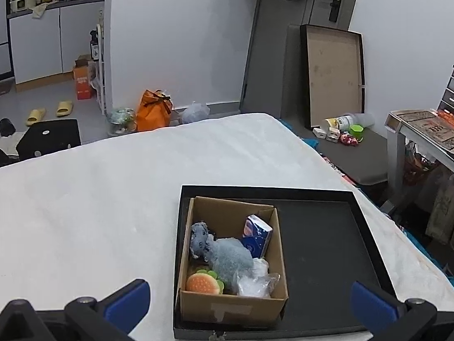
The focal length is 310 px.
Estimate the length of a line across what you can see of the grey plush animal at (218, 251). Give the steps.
Real size ~ 5.4 cm
Edge pixels: (208, 264), (230, 238)
Size in pixels = sqrt((230 - 208)**2 + (264 - 238)**2) = 34 px
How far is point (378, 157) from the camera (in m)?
0.986
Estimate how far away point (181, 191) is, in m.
0.614
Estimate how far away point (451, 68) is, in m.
0.797
